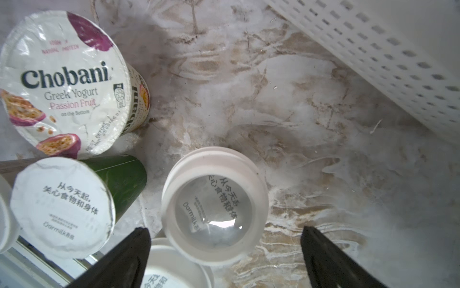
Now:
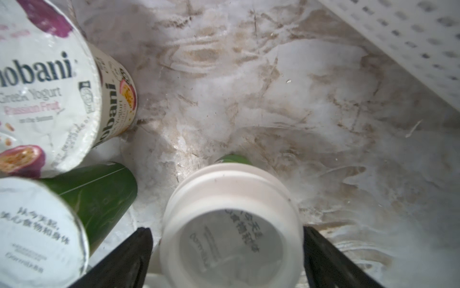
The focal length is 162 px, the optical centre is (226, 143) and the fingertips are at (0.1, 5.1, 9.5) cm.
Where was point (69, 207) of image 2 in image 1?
[102, 180]
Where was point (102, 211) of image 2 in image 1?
[123, 189]
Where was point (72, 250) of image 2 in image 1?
[100, 219]
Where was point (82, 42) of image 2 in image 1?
[119, 55]
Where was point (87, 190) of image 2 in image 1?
[112, 172]
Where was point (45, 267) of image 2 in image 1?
[76, 234]
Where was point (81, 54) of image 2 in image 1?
[117, 63]
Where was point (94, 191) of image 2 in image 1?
[117, 173]
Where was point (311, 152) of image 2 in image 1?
[295, 146]
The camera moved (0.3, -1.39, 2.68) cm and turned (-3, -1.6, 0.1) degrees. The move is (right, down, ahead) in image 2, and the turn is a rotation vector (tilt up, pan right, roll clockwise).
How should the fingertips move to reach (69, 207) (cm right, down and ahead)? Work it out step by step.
Same point in image 1: (102, 180)
Lens distortion: small
With the camera's turn undone = (102, 180) rotated by (3, 1.6, -0.1) degrees = (110, 171)
Shift in x = 110 - 69 = 41 px
Pixels from centre = 110 - 226 = -116 px
Depth = (focal length * move right - pixels from centre * move ahead) / shift = (162 * 0.3 - (-116) * 2.68) / 41 = (48.6 - (-310.88)) / 41 = 359.48 / 41 = 8.8 cm
Right of the camera ≈ -8.6 cm
Down from the camera ≈ 3.2 cm
From the fingertips = (right, down, depth) - fingertips = (-8.6, 3.2, 8.8) - (0.1, 5.1, 9.5) = (-8.7, -1.9, -0.7) cm
Is that point where the fingertips would close? no
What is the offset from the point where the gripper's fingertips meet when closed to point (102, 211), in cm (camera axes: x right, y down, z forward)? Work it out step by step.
Same point in image 1: (123, 189)
Lens distortion: small
With the camera's turn undone = (123, 189) rotated by (3, 1.6, -0.1) degrees = (131, 179)
Shift in y = 179 - 211 = -32 px
Pixels from centre = 179 - 143 = 36 px
Depth = (focal length * move down - pixels from centre * move ahead) / shift = (162 * (-1.39) - 36 * 2.68) / (-32) = (-225.18 - 96.48) / (-32) = -321.66 / (-32) = 10.1 cm
Right of the camera ≈ -7.8 cm
Down from the camera ≈ 3.9 cm
From the fingertips = (right, down, depth) - fingertips = (-7.8, 3.9, 10.1) - (0.1, 5.1, 9.5) = (-7.9, -1.2, 0.6) cm
Is that point where the fingertips would close? no
